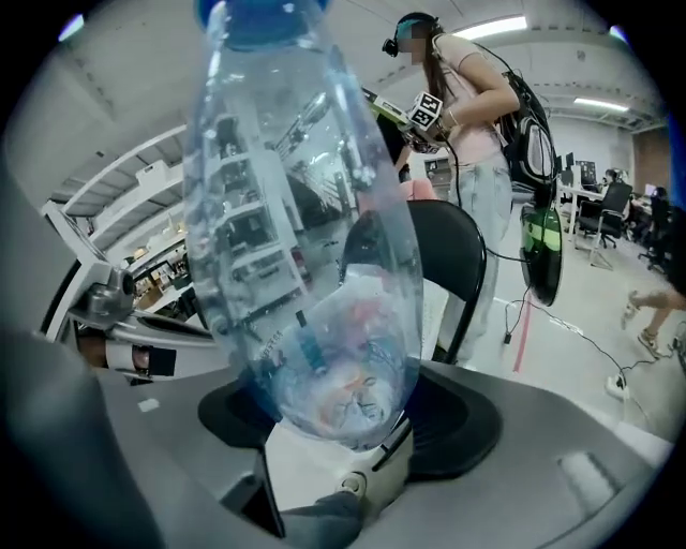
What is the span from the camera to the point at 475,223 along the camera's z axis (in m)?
0.256

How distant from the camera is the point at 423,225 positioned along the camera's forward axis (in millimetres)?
346

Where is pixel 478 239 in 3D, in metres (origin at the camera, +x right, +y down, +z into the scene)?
(0.254, -0.075, 0.248)

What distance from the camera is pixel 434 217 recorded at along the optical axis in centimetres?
32.1

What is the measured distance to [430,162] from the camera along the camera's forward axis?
9.618ft

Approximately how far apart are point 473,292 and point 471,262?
0.057m

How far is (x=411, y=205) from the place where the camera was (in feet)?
1.212

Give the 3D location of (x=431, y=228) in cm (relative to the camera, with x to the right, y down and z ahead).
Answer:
(19.8, -11.4, 33.0)

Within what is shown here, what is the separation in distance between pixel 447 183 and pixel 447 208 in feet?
12.409

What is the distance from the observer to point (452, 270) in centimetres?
29.4

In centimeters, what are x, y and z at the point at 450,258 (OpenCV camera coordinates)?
(22.1, -4.3, 29.7)

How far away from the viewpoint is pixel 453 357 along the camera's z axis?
283 millimetres

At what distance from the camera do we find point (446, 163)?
2.680m

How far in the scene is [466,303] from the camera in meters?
0.269
